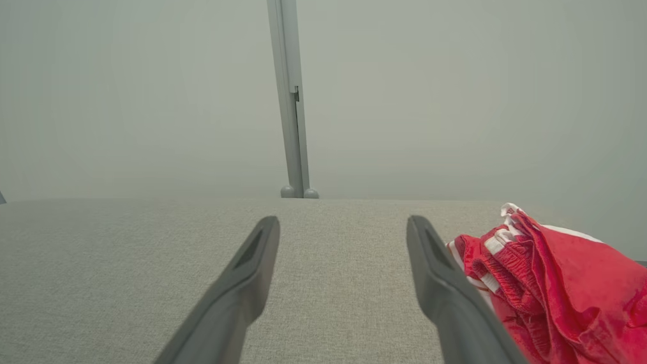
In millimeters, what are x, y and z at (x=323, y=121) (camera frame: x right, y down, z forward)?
(-1, -146, 766)

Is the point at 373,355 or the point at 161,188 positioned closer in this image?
the point at 373,355

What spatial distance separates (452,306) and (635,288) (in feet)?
0.985

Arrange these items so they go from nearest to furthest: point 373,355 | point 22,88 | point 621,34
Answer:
point 373,355
point 621,34
point 22,88

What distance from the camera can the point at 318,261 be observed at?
1.196 ft

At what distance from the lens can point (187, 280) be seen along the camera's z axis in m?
0.346

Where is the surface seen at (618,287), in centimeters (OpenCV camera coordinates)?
(24.3, 8.7, 24.0)

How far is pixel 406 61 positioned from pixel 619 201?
24.96 inches

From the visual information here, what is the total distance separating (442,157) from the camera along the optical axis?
0.758 meters

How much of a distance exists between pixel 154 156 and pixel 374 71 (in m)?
0.626

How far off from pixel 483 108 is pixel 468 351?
2.429 ft

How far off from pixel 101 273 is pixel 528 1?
83.1 cm

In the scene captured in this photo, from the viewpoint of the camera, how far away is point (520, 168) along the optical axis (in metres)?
0.740

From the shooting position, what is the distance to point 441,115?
0.716 metres

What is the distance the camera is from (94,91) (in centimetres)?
82.1

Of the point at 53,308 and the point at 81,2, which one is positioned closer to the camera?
the point at 53,308

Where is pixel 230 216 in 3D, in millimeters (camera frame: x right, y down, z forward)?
(-142, 52, 482)

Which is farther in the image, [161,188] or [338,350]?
[161,188]

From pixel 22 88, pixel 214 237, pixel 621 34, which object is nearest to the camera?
pixel 214 237

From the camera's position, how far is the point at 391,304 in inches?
11.90

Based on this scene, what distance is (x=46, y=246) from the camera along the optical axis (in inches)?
16.76

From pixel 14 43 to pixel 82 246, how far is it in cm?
72.1

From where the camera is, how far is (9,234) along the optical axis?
46.8cm
